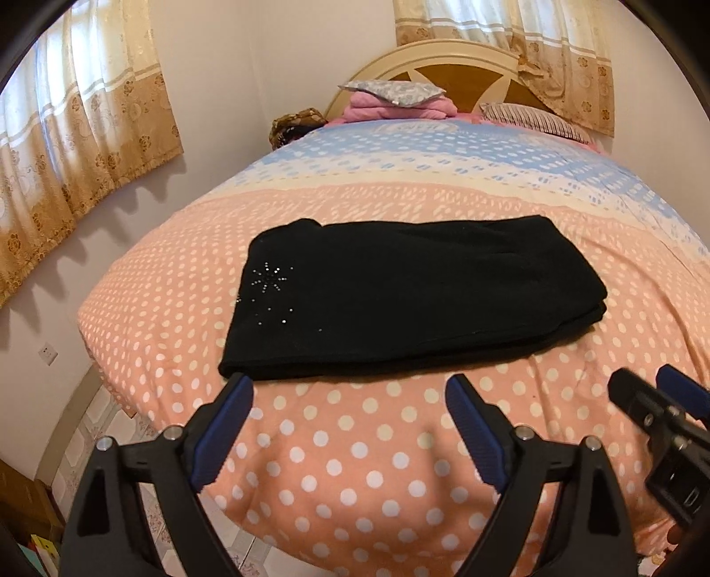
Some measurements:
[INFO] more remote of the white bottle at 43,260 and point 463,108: not in view
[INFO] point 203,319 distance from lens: 21cm
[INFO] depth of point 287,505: 11cm
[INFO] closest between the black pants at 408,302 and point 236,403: point 236,403
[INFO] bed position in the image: 400,466
